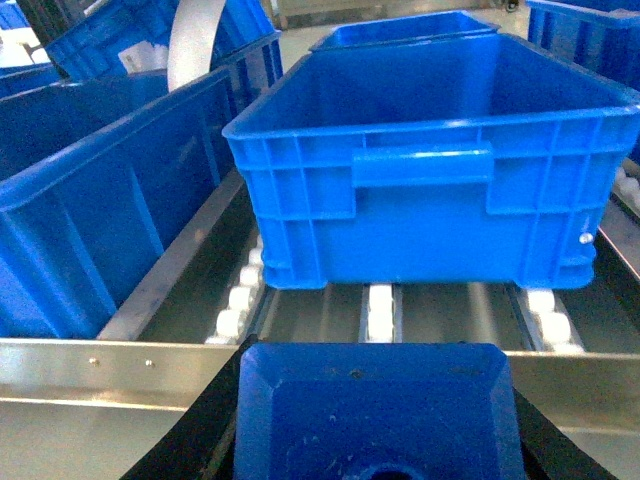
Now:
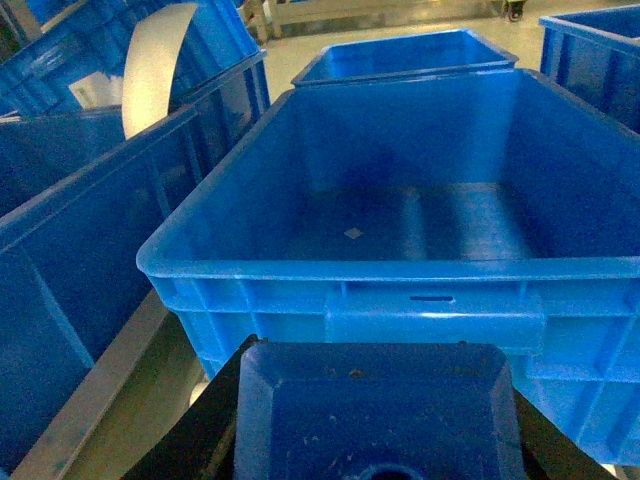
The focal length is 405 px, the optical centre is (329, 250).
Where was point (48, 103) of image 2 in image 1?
[99, 70]
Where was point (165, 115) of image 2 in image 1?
[206, 72]
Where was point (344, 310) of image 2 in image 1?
[365, 155]
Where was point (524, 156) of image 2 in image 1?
[504, 105]
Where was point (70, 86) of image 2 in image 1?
[119, 54]
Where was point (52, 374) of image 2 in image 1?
[138, 250]
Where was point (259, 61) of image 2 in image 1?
[275, 40]
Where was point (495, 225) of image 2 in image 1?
hidden
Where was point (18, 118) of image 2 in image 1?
[72, 83]
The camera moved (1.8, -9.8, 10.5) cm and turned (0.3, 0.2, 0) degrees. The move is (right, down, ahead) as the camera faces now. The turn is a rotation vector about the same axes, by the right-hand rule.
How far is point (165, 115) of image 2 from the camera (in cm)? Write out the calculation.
Match in image 1: (206, 72)
Lens distortion: small
With the camera's turn undone = (206, 72) rotated by (-0.3, -0.2, 0) degrees = (205, 74)
Shift in y = 74 - 115 = -41 px
Pixels from centre = 74 - 250 = -176 px
Depth = (focal length × move down - pixels from centre × move ahead) / shift = (405 × (-9.8) - (-176) × 10.5) / (-41) = (-3969 - (-1848)) / (-41) = -2121 / (-41) = 51.7 cm
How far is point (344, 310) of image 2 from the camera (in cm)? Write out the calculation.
Match in image 1: (365, 155)
Lens distortion: small
With the camera's turn undone = (365, 155) rotated by (-0.3, -0.2, 0) degrees = (364, 157)
Shift in y = 157 - 310 = -153 px
Pixels from centre = 157 - 250 = -93 px
Depth = (focal length × move down - pixels from centre × move ahead) / shift = (405 × (-9.8) - (-93) × 10.5) / (-153) = (-3969 - (-976.5)) / (-153) = -2992.5 / (-153) = 19.6 cm
